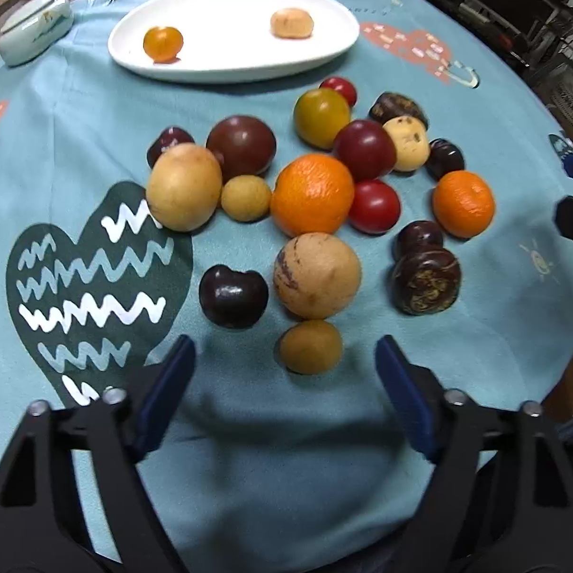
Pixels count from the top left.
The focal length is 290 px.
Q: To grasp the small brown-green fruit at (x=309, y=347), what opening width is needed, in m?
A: Looks like 0.03m.
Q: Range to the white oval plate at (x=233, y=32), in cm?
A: Roughly 23cm.
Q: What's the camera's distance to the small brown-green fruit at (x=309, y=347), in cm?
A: Maybe 12cm.
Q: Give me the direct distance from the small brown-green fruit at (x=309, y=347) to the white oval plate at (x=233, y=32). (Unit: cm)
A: Around 30cm, point to point.
